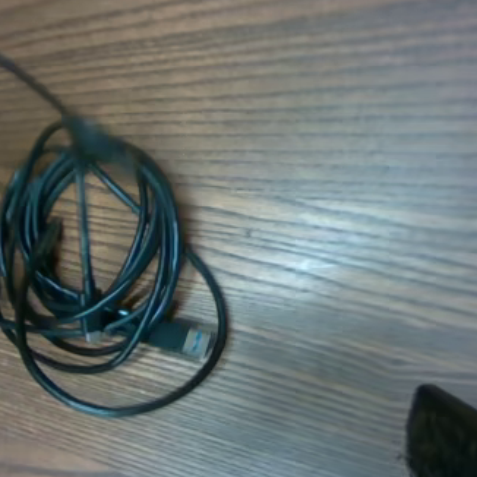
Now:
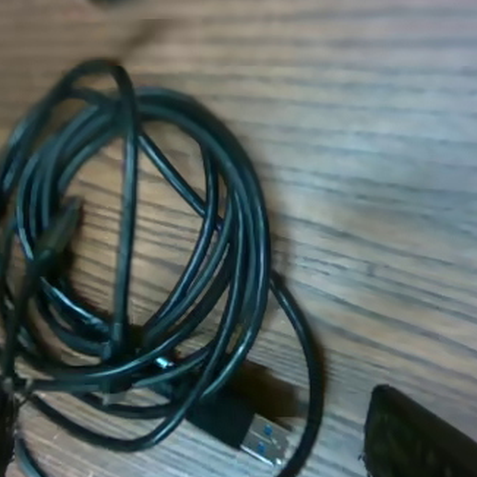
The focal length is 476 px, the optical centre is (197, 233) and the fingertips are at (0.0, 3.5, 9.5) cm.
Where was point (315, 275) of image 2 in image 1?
[214, 241]
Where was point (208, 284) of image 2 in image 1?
[146, 254]
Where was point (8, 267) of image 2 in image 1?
[11, 263]
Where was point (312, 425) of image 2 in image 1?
[221, 337]
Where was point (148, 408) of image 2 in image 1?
[112, 346]
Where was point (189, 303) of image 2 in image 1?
[134, 267]
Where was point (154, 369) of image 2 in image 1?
[117, 317]
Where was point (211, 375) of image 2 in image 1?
[150, 309]
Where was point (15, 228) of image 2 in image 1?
[15, 241]
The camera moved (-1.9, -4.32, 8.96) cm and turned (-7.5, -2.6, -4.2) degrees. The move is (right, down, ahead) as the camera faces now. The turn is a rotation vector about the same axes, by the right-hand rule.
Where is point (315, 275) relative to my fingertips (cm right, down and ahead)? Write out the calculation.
Match in image 1: (214, 241)
Lens distortion: small
Without the rotation = (214, 241) rotated by (7.5, 2.6, 4.2) degrees = (238, 180)
Disparity in y = 180 − 275 = -95 px
Pixels from centre = 180 − 233 = -53 px
Depth = (focal length × move down − pixels from centre × move ahead) ÷ disparity = (476 × (-4.32) − (-53) × 8.96) ÷ (-95) = (-2056.32 − (-474.88)) ÷ (-95) = -1581.44 ÷ (-95) = 16.6 cm
Right of the camera = (x − centre x) × depth ÷ focal length = (315 − 197) × 16.6 ÷ 476 = 4.1 cm
Down from the camera = (y − centre y) × depth ÷ focal length = (275 − 233) × 16.6 ÷ 476 = 1.5 cm
From the fingertips = (right, down, depth) − fingertips = (4.1, 1.5, 16.6) − (0.0, 3.5, 9.5) = (4.1, -2.0, 7.1) cm
Would the fingertips close on that exact spot? no
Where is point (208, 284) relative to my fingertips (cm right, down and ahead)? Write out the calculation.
Match in image 1: (146, 254)
Lens distortion: small
Without the rotation = (146, 254) rotated by (7.5, 2.6, 4.2) degrees = (169, 189)
Disparity in y = 189 − 284 = -95 px
Pixels from centre = 189 − 233 = -44 px
Depth = (focal length × move down − pixels from centre × move ahead) ÷ disparity = (476 × (-4.32) − (-44) × 8.96) ÷ (-95) = (-2056.32 − (-394.24)) ÷ (-95) = -1662.08 ÷ (-95) = 17.5 cm
Right of the camera = (x − centre x) × depth ÷ focal length = (208 − 197) × 17.5 ÷ 476 = 0.4 cm
Down from the camera = (y − centre y) × depth ÷ focal length = (284 − 233) × 17.5 ÷ 476 = 1.9 cm
From the fingertips = (right, down, depth) − fingertips = (0.4, 1.9, 17.5) − (0.0, 3.5, 9.5) = (0.4, -1.6, 8.0) cm
Would the fingertips close on that exact spot? no
